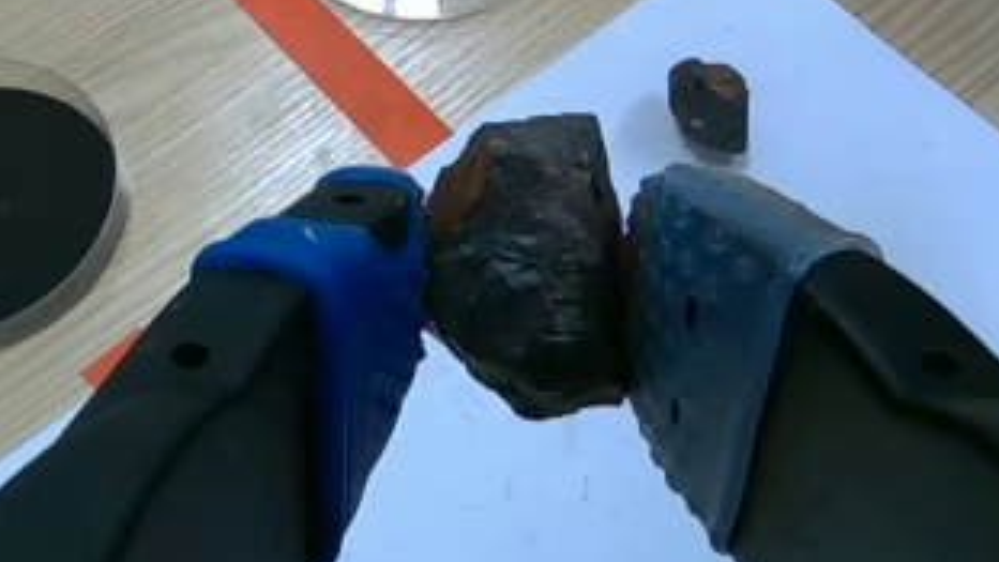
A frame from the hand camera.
longest dimension the mineral From one end to the other, the mineral is roughly 34 mm.
the mineral how wide The span of the mineral from edge to edge is 22 mm.
The mineral — depth? The camera sees the mineral at a depth of 139 mm.
